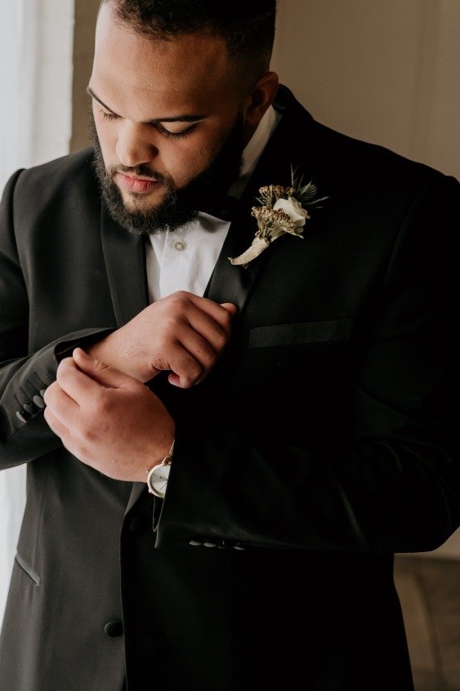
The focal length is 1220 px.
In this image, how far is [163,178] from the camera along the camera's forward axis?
120 cm

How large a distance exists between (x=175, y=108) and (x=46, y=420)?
33 cm

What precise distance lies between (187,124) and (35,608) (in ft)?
1.91

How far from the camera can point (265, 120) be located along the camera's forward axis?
1352mm

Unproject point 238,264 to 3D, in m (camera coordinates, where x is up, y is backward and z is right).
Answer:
(0.08, -1.26, 0.01)

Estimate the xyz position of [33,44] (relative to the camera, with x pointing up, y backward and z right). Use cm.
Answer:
(53, -219, -35)

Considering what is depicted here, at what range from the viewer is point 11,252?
1394 mm

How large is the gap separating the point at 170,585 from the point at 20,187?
49 centimetres

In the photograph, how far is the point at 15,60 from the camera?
208 cm

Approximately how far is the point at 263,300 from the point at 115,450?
9.2 inches

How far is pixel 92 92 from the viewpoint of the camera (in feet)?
3.98

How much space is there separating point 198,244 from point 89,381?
0.83 ft

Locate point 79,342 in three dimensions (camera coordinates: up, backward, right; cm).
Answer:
(0, -122, -15)

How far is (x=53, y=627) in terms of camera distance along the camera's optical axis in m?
1.36

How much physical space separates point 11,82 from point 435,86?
263 centimetres

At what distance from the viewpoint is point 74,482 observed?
4.47 feet

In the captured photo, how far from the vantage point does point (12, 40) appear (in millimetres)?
2047

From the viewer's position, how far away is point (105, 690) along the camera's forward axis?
1.32 m
